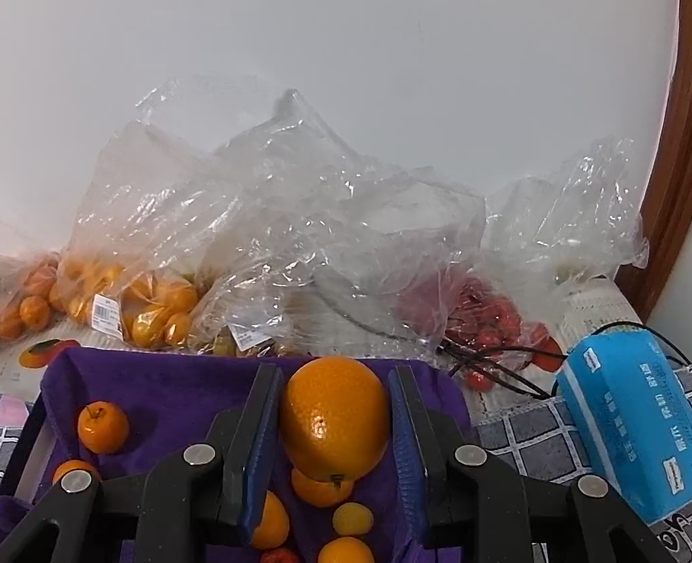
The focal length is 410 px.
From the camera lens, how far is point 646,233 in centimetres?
43.5

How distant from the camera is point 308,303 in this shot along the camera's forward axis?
329 mm

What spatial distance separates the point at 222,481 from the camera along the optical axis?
0.074m

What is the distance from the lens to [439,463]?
0.249 feet

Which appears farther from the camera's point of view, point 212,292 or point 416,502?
point 212,292

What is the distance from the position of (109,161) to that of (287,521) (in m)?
0.308

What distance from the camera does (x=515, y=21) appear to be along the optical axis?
30.9cm

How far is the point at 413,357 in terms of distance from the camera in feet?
1.071

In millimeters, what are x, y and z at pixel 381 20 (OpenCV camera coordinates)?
(33, -230, 312)

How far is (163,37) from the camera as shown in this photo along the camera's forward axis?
11.96 inches

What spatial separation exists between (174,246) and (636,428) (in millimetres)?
410

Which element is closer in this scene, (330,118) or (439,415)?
(439,415)

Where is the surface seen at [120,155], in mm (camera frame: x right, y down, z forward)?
(-184, -103, 291)

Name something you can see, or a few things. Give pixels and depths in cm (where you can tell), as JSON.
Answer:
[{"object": "black cable", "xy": [501, 373]}, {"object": "blue tissue pack", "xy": [638, 420], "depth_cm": 22.1}, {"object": "yellow-green fruit", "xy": [353, 518], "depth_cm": 23.0}, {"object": "large orange", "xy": [336, 416], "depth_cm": 10.1}]

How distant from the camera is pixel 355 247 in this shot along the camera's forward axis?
28.6 centimetres

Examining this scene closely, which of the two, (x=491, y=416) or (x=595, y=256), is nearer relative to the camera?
(x=491, y=416)

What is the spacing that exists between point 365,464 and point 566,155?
421 mm

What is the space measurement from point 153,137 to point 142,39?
13.1 cm
